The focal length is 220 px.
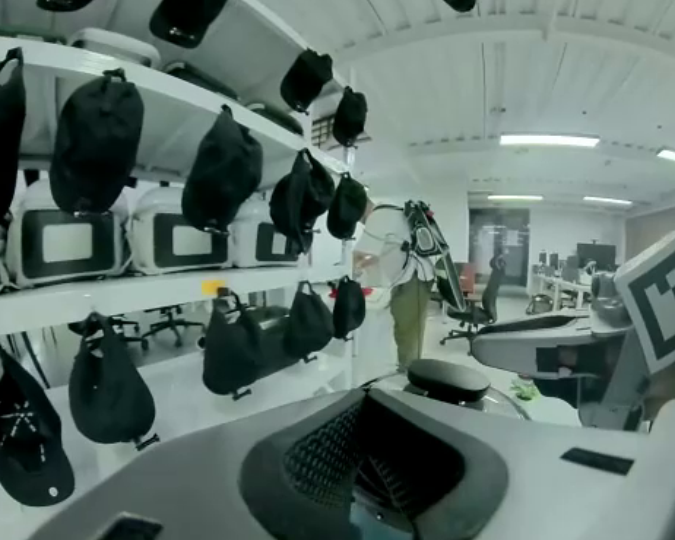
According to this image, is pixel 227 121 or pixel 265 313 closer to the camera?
pixel 227 121

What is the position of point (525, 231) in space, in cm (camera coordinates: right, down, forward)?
(421.7, -93.5, 397.8)

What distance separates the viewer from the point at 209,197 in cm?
41.0

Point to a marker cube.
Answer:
[669, 298]

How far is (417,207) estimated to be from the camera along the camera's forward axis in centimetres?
141.1

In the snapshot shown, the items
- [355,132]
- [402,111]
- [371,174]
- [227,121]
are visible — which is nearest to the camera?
[227,121]

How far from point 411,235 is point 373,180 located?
11.754 ft

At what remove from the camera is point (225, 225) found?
0.482 m

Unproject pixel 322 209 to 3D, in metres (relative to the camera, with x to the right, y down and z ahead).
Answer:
(-0.047, -0.182, 0.656)

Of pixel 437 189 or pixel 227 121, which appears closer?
pixel 227 121

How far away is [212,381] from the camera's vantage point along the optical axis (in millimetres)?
444

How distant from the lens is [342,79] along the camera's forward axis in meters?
0.823

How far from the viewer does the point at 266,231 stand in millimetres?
817

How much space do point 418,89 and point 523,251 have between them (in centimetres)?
427.0

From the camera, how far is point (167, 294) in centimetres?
38.2

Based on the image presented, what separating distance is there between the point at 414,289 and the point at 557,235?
4955 millimetres

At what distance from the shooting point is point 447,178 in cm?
396.5

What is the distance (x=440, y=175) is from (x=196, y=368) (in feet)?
15.663
